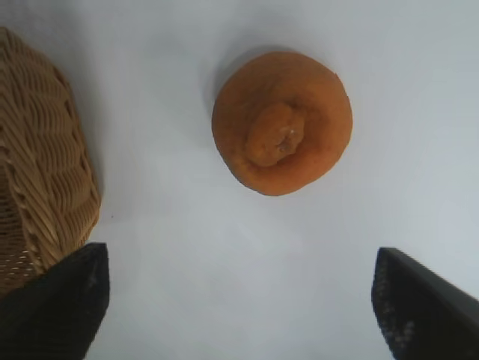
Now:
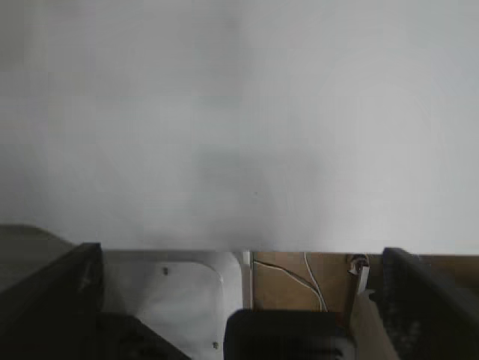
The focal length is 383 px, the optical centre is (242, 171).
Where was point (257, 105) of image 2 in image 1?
[341, 305]
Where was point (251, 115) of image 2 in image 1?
[335, 314]
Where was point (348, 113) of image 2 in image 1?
hidden
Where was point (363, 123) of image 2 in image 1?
out of view
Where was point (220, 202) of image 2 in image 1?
out of view
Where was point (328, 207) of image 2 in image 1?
out of view
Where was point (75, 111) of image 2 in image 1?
[171, 314]
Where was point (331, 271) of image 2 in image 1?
out of view
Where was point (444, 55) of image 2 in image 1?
out of view
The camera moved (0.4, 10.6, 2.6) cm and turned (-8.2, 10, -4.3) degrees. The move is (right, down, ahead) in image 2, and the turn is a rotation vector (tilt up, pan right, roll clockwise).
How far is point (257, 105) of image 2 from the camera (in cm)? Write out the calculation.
Match in image 1: (341, 305)
Lens distortion: small
Corrected for the turn = (341, 305) rotated by (8.2, -10, 4.3) degrees = (262, 247)
Shift in y = 247 - 105 = 142 px
Pixels from centre = 247 - 171 = 76 px
Depth = (focal length · move down - pixels from centre · move ahead) / shift = (383 · 10.6 - 76 · 2.6) / 142 = (4059.8 - 197.6) / 142 = 3862.2 / 142 = 27.2 cm
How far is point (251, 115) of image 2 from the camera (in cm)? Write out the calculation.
Match in image 1: (335, 314)
Lens distortion: small
Corrected for the turn = (335, 314) rotated by (8.2, -10, 4.3) degrees = (256, 255)
Shift in y = 255 - 115 = 140 px
Pixels from centre = 255 - 171 = 84 px
Depth = (focal length · move down - pixels from centre · move ahead) / shift = (383 · 10.6 - 84 · 2.6) / 140 = (4059.8 - 218.4) / 140 = 3841.4 / 140 = 27.4 cm
